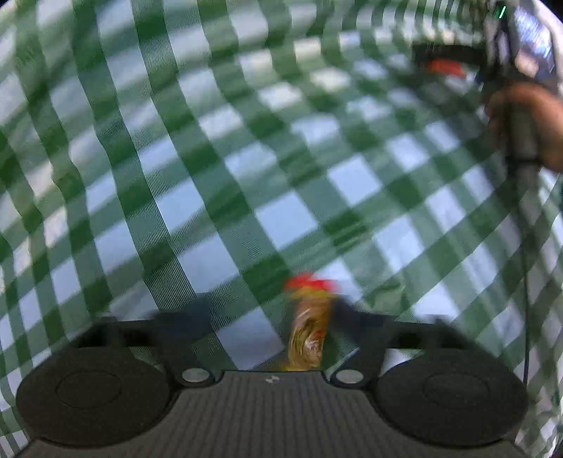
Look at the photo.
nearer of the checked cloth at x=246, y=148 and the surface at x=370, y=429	The surface at x=370, y=429.
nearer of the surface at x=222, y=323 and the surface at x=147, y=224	The surface at x=222, y=323.
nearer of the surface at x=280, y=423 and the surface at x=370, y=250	The surface at x=280, y=423.
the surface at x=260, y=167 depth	19.0 cm.
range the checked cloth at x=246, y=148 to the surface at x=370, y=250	12.0 cm.
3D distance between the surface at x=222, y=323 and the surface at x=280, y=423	11.4 cm.
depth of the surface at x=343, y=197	18.0 cm.
